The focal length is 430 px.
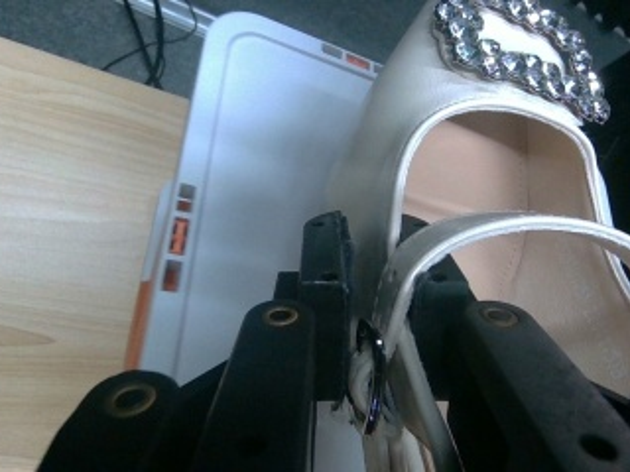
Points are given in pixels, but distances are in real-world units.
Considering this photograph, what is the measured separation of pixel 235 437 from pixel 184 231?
98 mm

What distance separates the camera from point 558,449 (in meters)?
0.05

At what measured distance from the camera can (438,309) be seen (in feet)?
0.26

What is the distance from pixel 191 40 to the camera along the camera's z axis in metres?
1.08

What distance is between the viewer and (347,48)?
4.258 ft

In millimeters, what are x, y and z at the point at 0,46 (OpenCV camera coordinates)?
(-215, -130, 296)

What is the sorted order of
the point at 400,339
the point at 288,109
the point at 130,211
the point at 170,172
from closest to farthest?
1. the point at 400,339
2. the point at 288,109
3. the point at 130,211
4. the point at 170,172

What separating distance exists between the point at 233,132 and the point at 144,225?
0.17m

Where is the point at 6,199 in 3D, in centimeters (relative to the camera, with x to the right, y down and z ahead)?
(-19.3, -2.3, 27.1)

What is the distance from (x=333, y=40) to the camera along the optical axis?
128.0 centimetres

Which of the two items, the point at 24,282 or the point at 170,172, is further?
the point at 170,172

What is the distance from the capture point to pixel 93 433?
0.05 m

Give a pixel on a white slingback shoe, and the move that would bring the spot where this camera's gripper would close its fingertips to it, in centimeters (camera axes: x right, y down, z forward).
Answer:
(489, 197), offset (5.2, -2.2, 4.4)

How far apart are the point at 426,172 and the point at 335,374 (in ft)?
0.29

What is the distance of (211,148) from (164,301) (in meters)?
0.06

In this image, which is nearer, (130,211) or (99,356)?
(99,356)

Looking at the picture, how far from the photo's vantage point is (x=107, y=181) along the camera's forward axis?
300 mm

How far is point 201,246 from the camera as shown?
0.460 ft
